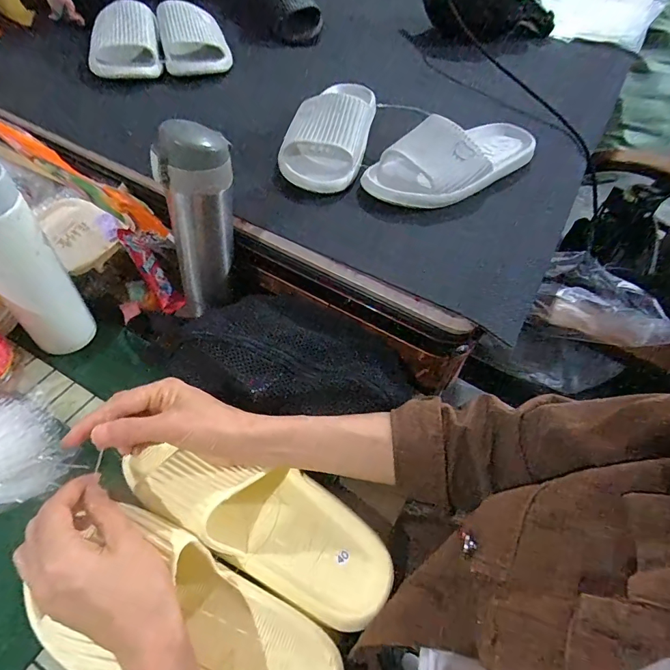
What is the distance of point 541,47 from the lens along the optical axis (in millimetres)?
887

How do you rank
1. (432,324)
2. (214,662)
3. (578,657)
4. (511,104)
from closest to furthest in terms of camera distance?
(578,657) → (214,662) → (432,324) → (511,104)

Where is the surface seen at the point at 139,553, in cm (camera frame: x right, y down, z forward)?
(-13.7, 15.4, 29.3)

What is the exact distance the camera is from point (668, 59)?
4.733ft

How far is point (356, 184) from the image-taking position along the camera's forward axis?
51.5 centimetres

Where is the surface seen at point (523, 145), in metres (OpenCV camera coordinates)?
(0.268, -0.270, 0.597)

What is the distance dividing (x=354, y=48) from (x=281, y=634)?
1.203 m

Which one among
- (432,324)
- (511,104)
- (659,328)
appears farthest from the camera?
(511,104)

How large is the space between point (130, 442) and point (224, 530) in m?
0.122

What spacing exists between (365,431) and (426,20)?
95.2 cm

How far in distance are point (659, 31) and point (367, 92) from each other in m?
1.264

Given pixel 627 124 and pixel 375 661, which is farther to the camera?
pixel 627 124

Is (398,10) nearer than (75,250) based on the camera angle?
No

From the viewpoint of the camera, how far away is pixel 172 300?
0.529 m

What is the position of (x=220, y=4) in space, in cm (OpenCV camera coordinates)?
(-27.7, -80.3, 101.5)

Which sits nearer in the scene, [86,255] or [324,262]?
[324,262]

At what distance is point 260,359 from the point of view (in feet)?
1.718

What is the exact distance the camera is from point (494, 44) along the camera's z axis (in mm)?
870

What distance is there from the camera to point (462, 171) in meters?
0.503

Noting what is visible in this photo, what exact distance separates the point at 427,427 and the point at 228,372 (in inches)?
10.63

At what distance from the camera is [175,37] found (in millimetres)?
693

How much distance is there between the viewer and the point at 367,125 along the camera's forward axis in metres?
0.547

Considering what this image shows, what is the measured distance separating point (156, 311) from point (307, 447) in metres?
0.288
